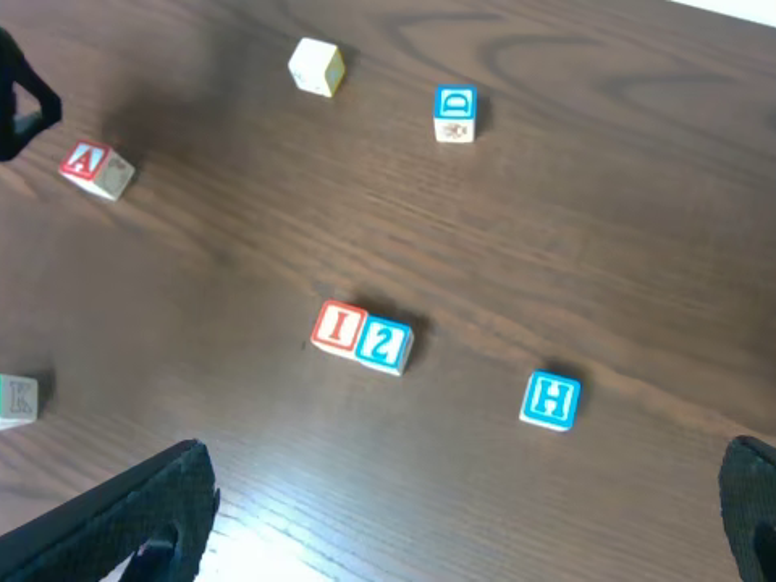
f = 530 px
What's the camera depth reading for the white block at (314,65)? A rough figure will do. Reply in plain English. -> The white block at (314,65) lies at roughly 40 centimetres from the camera.
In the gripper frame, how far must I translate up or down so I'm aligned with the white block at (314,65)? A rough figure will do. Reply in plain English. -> Looking through the wrist camera, the vertical separation between the gripper's forward line and the white block at (314,65) is 6 centimetres up.
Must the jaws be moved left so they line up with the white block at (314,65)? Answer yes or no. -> Yes.
